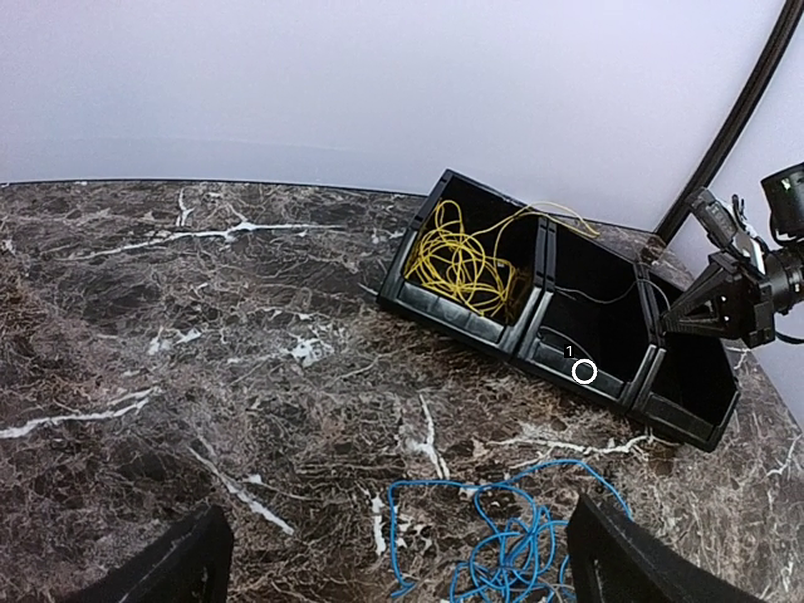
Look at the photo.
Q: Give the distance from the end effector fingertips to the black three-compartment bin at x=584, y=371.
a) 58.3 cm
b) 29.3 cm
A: b
